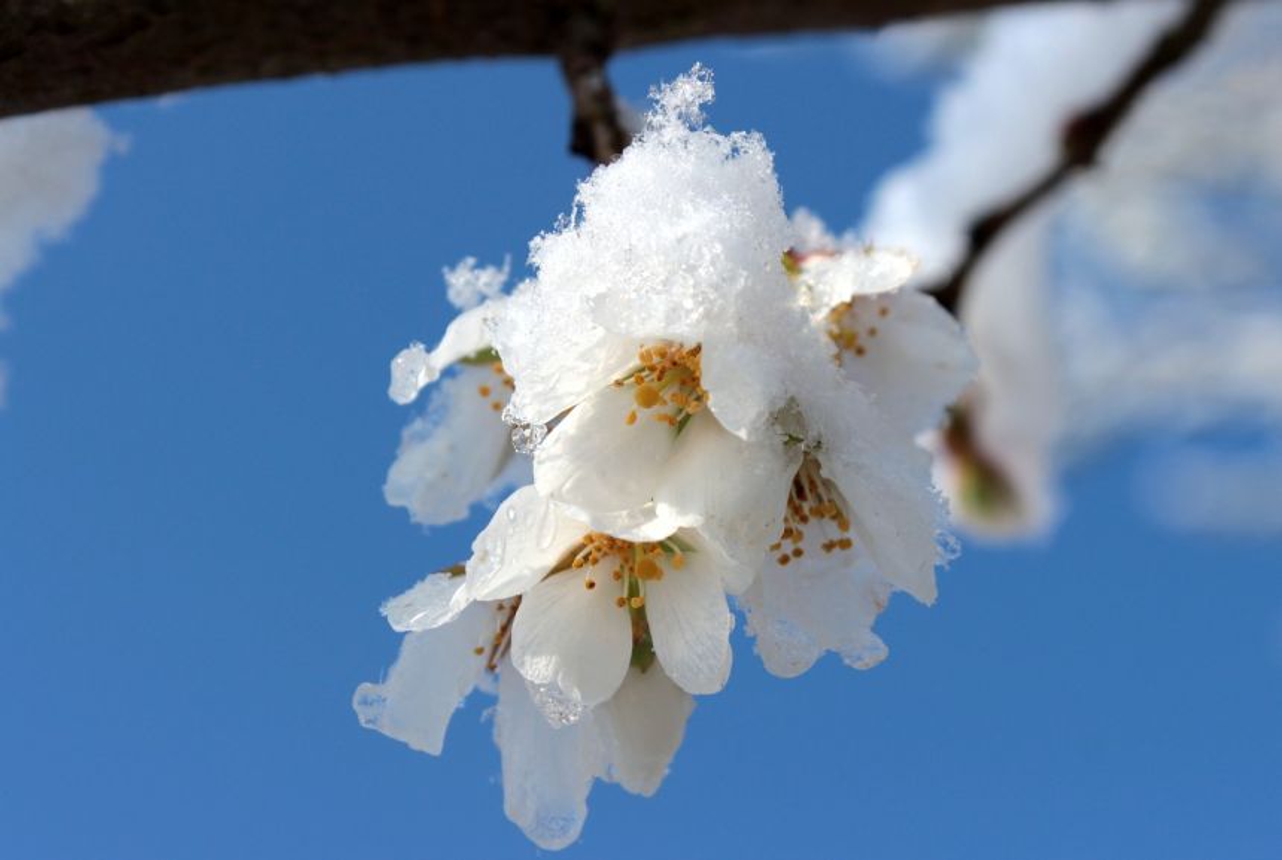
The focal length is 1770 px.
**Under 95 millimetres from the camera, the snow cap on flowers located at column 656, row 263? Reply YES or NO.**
NO

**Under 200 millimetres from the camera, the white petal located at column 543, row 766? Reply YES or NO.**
YES

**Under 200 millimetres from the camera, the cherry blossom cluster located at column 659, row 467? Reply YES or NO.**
YES

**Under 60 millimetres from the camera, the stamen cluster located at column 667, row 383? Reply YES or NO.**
NO

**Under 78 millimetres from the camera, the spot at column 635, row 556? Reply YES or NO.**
NO

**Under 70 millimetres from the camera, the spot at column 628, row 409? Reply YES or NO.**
NO

